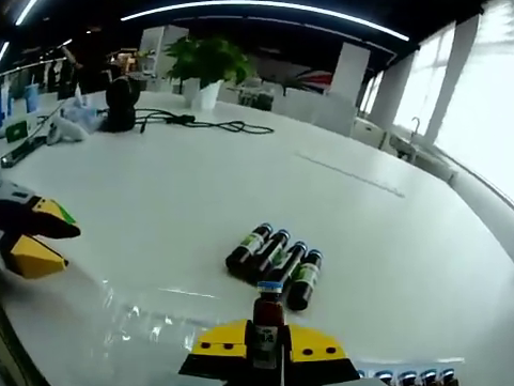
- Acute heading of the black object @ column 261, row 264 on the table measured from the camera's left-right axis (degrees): 57
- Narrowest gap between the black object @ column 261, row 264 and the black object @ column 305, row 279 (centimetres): 1.8
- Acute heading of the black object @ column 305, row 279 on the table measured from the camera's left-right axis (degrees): 63
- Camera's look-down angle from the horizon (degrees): 28
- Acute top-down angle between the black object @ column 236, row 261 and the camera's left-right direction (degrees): 59
